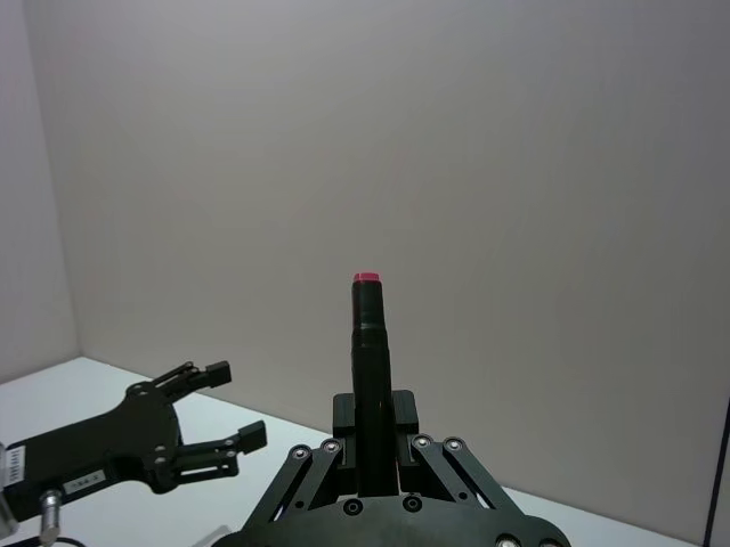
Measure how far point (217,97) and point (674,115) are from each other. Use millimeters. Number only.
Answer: 482
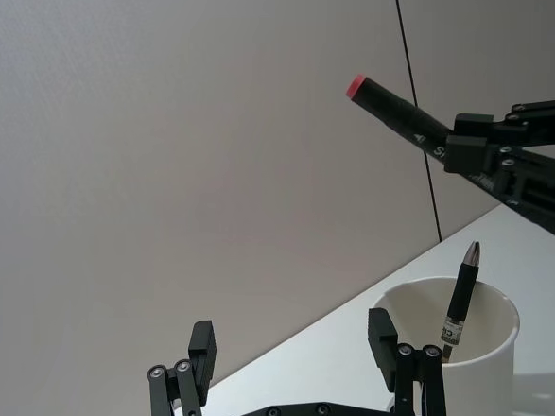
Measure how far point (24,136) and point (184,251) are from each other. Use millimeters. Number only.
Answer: 165
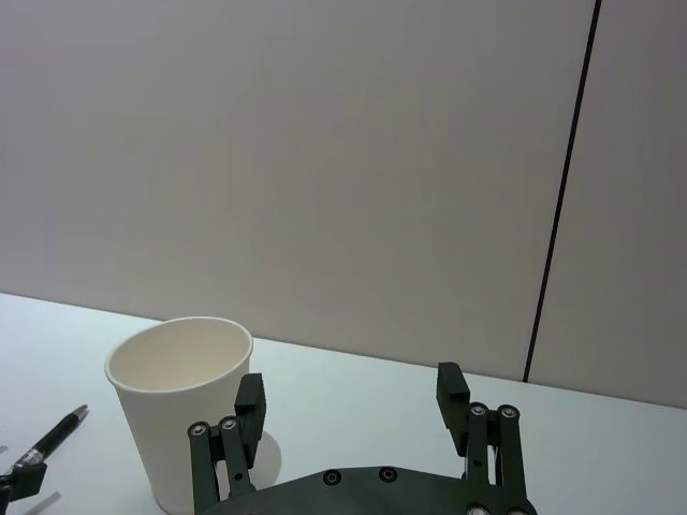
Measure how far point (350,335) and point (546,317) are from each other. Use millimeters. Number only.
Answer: 197
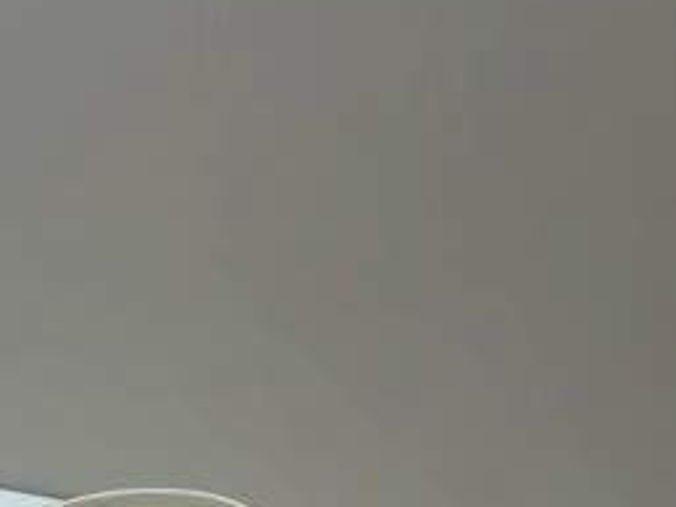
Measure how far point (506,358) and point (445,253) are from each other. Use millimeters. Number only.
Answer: 51
